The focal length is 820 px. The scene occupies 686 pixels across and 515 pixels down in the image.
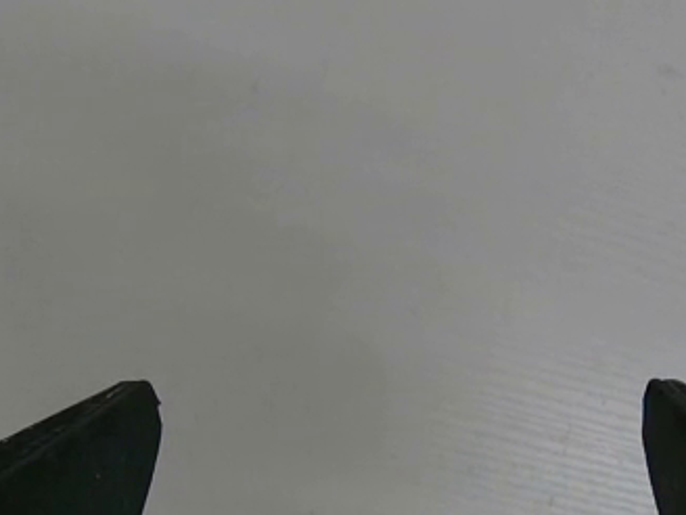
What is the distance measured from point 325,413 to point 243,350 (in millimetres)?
33

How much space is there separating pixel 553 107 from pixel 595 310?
0.08 m

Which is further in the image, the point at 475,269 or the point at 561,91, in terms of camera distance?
the point at 561,91

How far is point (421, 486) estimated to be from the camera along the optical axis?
24.7 cm

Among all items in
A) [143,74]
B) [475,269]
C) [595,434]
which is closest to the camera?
[595,434]

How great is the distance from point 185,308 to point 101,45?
4.09 inches

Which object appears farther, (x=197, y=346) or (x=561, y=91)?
(x=561, y=91)

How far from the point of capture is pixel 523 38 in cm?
30.8

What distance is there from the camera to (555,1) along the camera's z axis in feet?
1.03

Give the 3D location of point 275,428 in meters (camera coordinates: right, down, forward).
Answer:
(-0.021, 0.053, 0.253)

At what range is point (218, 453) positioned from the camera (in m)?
0.25

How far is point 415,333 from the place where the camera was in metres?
0.27

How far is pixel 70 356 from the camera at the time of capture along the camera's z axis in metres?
0.26

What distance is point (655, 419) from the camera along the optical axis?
0.14 m

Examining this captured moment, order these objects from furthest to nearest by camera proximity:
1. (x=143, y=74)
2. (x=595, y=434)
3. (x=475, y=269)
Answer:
(x=143, y=74) > (x=475, y=269) > (x=595, y=434)

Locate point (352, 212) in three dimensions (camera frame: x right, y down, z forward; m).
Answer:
(0.004, -0.015, 0.281)

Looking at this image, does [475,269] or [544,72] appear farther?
[544,72]

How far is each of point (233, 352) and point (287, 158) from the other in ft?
0.23

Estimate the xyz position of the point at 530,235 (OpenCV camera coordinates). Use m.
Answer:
(0.065, -0.007, 0.278)

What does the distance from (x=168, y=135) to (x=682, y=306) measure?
7.31 inches

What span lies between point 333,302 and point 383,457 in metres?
0.05

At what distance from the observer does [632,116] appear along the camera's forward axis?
11.68 inches

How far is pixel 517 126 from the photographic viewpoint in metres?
0.29
